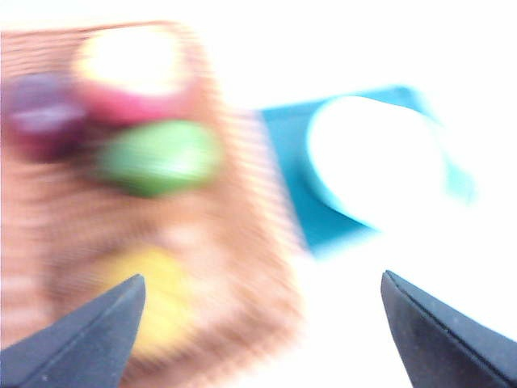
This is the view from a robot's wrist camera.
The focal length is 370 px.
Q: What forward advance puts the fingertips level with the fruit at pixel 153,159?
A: 0.15 metres
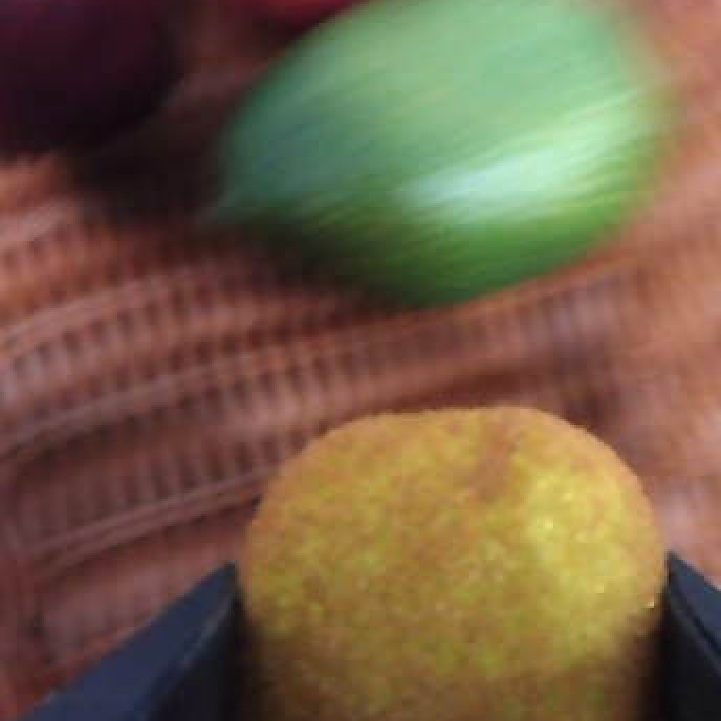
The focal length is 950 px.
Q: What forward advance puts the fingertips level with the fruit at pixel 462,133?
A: 0.06 metres
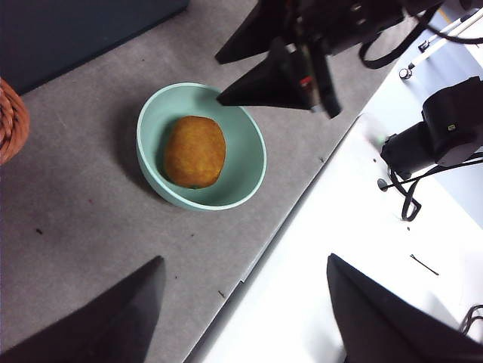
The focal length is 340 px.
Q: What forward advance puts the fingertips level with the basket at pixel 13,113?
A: 0.12 metres
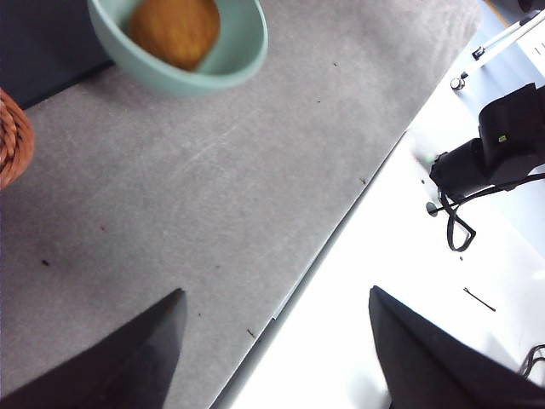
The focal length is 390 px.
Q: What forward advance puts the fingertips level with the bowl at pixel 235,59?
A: 0.25 metres
